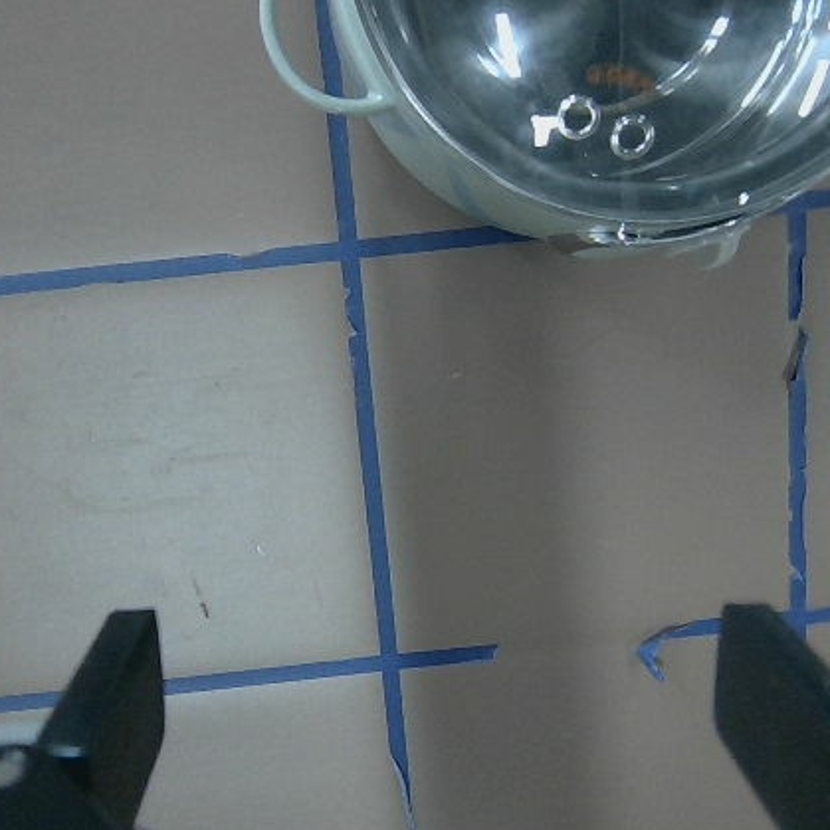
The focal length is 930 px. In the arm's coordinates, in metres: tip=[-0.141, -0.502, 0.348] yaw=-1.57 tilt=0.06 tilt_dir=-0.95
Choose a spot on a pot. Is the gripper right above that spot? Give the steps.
Pot: pixel (617, 94)
Going straight down, the gripper lands at: (375, 368)
Gap right in the image ≈ 0.115 m
Gap up in the image ≈ 0.134 m
Image right, in the arm's axes = (cos(yaw), sin(yaw)) = (cos(-1.57), sin(-1.57)) = (0.001, -1.000)
Image up, in the arm's axes = (-sin(yaw), cos(yaw)) = (1.000, 0.001)
Move = gap right · image right + gap up · image up = 0.115 · (0.001, -1.000) + 0.134 · (1.000, 0.001) = (0.134, -0.115) m
Target = tip + move = (-0.141, -0.502) + (0.134, -0.115) = (-0.007, -0.617) m
Length of the move = √(0.134² + (-0.115)²) = 0.177 m
Lined up (within 0.02 m)? 0.177 ≥ 0.02, so no
